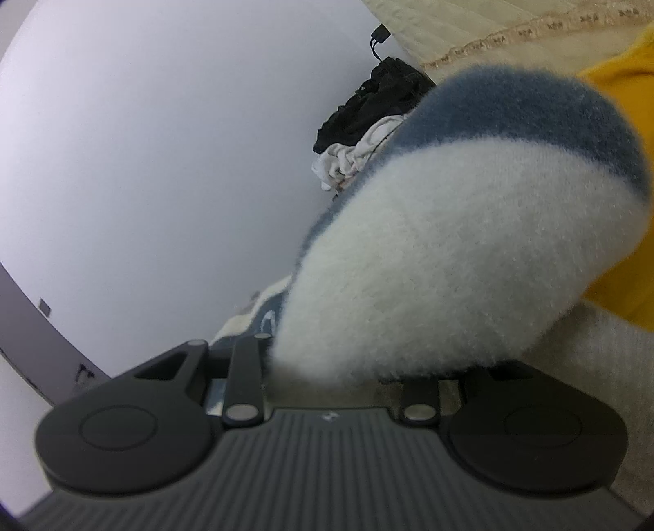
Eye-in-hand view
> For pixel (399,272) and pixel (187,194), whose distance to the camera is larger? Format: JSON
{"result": "pixel (187,194)"}
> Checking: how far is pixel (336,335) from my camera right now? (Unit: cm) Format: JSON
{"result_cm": 8.0}
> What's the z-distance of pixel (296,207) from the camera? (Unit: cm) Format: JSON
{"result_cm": 107.9}
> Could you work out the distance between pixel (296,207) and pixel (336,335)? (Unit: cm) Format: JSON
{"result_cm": 102.7}
